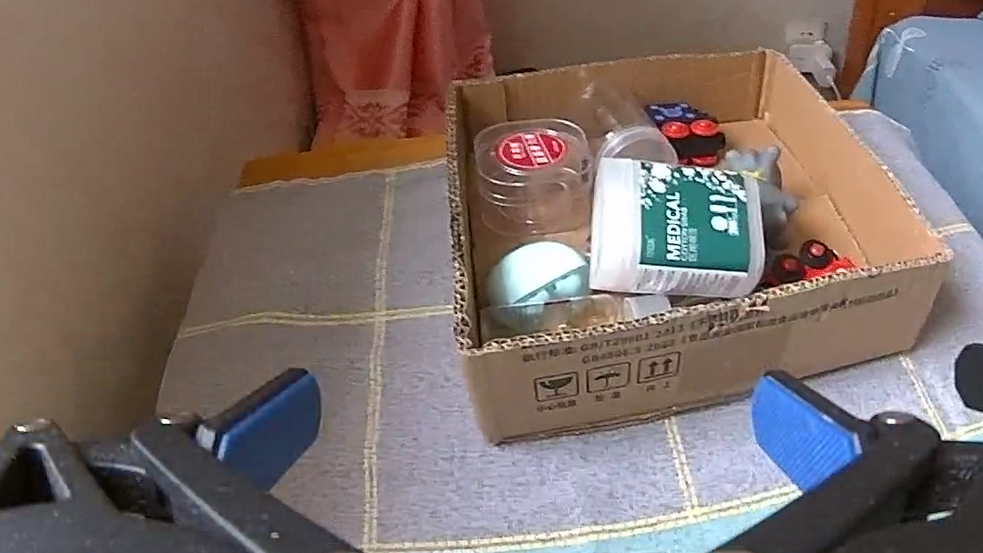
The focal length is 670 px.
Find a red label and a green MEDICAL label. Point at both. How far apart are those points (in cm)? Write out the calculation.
Red label: pixel (532, 164), depth ≈ 40.9 cm
Green MEDICAL label: pixel (675, 231), depth ≈ 31.2 cm
Offset across the image ≈ 7.9 cm
Depth offset = 40.9 − 31.2 = 9.7 cm
Straight-line distance = √(offset across the image² + depth offset²) = √(7.9² + 9.7²) = 12.5 cm
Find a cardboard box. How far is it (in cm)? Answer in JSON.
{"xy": [702, 360], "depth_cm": 30.2}
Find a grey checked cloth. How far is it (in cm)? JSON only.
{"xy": [314, 262], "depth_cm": 42.7}
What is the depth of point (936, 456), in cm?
8.2
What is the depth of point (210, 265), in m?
0.429
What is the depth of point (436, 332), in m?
0.382
